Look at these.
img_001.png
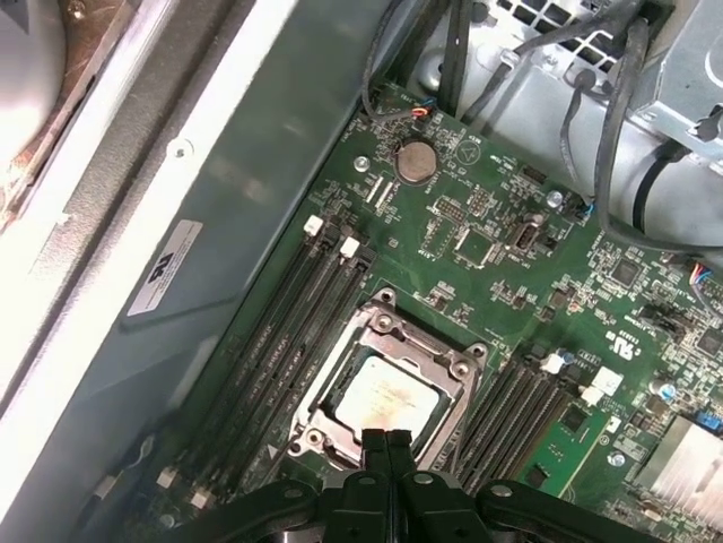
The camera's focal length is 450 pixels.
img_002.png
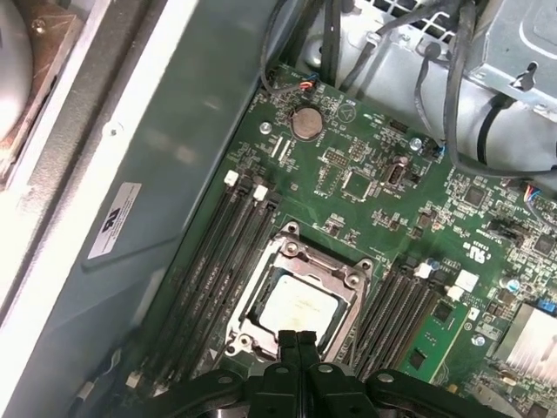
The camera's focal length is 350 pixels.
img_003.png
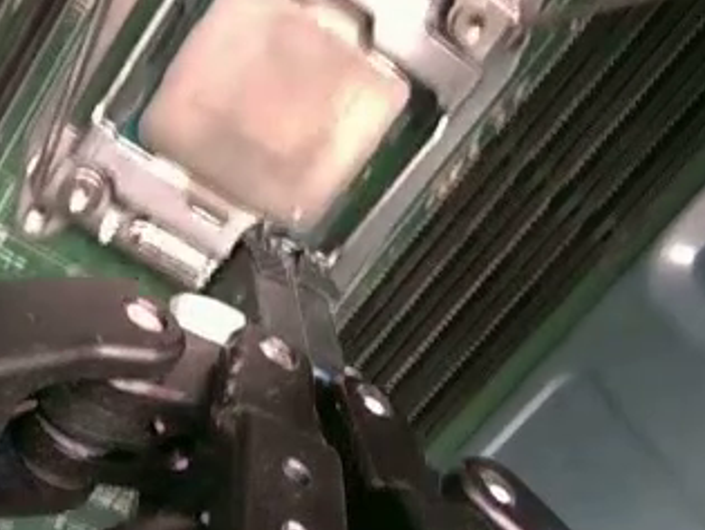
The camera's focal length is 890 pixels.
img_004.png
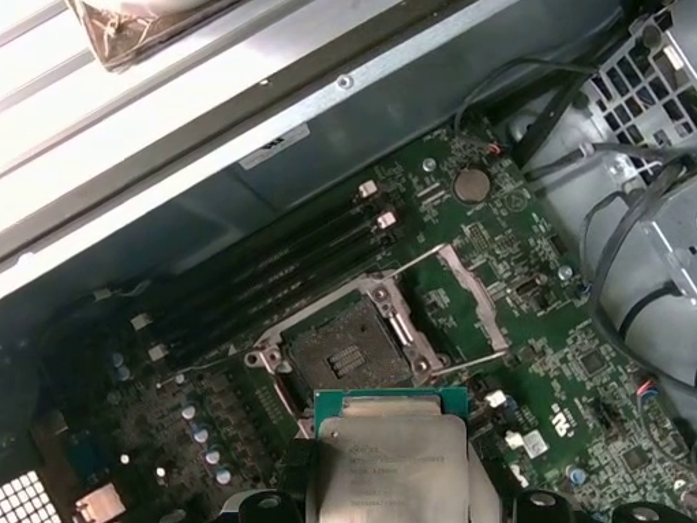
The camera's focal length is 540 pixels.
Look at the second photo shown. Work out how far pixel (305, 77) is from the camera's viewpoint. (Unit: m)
0.230 metres.
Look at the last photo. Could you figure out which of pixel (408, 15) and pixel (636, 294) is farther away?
Pixel (636, 294).
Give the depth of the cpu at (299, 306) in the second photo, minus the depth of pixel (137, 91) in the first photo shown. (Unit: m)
0.145 metres.
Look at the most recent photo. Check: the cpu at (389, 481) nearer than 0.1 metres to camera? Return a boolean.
False
